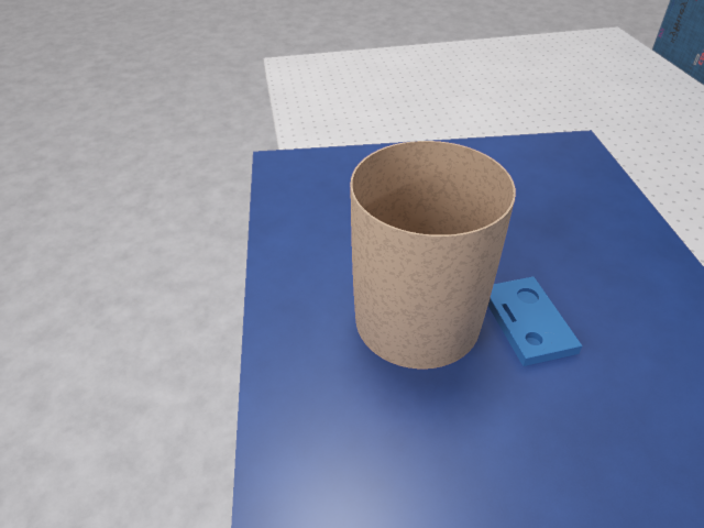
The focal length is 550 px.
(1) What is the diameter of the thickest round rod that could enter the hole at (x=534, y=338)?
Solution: Approximately 1.3 cm.
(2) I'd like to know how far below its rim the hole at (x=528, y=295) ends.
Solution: Approximately 0.4 cm.
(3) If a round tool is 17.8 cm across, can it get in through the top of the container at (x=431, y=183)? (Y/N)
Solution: N.
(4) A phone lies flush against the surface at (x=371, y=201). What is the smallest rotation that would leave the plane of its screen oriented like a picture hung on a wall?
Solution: Approximately 0°.
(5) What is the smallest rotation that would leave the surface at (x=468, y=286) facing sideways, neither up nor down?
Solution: Approximately 1°.
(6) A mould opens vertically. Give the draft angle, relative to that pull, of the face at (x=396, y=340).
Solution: Approximately 2°.
